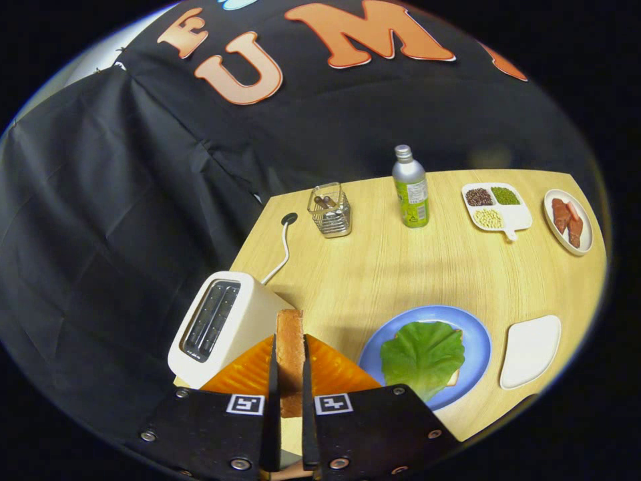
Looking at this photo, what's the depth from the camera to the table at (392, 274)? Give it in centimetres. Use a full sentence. From the viewpoint of this photo, the table at (392, 274) is 40.3 cm away.
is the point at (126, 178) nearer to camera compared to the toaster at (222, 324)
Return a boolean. false
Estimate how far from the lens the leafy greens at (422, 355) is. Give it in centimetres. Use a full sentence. The estimated depth of the leafy greens at (422, 355) from the camera is 24.8 cm.
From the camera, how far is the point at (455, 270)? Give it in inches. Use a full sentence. The point at (455, 270) is at a depth of 13.7 in.
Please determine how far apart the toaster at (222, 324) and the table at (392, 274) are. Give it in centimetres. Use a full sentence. In the real scene, the toaster at (222, 324) and the table at (392, 274) are separated by 31.4 cm, point to point.
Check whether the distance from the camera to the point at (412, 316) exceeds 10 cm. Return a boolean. true
